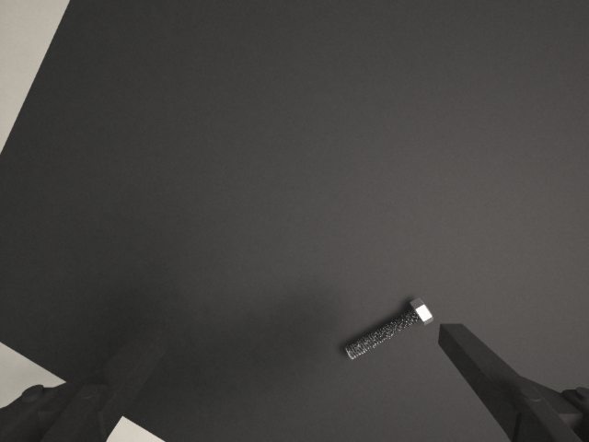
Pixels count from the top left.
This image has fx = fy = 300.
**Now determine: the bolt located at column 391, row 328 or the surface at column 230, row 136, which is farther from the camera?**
the surface at column 230, row 136

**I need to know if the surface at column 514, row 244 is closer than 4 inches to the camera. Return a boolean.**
false

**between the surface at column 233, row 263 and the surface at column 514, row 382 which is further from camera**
the surface at column 233, row 263

